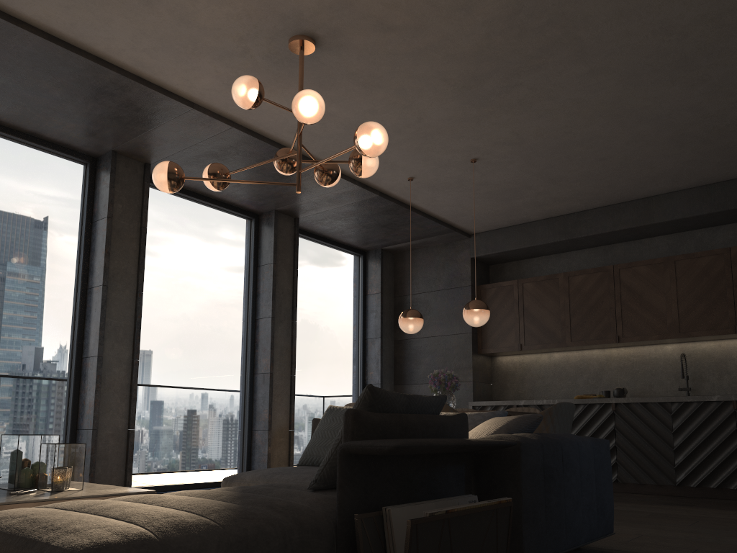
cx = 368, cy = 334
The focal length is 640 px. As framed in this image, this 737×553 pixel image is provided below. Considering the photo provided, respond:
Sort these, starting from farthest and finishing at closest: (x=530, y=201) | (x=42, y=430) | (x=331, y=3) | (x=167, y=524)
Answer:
(x=530, y=201)
(x=42, y=430)
(x=331, y=3)
(x=167, y=524)

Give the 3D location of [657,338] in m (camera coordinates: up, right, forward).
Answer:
(-0.04, 3.00, 6.59)

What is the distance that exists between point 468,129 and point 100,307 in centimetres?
340

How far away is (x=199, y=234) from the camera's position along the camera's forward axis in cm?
654

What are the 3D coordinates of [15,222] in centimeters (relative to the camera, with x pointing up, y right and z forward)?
(91, -285, 513)

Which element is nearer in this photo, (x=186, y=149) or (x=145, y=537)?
(x=145, y=537)

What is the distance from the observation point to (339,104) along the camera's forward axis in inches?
190

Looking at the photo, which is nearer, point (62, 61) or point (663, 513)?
point (62, 61)

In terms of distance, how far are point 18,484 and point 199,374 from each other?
341 cm

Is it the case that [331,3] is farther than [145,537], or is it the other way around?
[331,3]

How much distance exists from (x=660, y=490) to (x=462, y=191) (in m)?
3.56

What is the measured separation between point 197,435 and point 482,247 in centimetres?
406

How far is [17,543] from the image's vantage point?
1.65 metres

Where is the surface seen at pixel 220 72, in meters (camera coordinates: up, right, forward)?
(1.82, -1.02, 4.40)

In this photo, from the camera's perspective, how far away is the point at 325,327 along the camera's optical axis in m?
7.92

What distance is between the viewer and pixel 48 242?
533 cm

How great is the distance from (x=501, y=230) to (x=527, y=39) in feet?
12.5

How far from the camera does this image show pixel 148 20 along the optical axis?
3850 millimetres

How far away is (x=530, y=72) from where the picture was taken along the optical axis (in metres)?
4.38

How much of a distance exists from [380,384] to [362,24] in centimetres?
502

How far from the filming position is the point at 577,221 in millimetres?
7141

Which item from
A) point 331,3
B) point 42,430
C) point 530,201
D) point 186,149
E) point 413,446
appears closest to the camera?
point 413,446

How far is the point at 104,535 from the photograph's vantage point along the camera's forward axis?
1594 mm
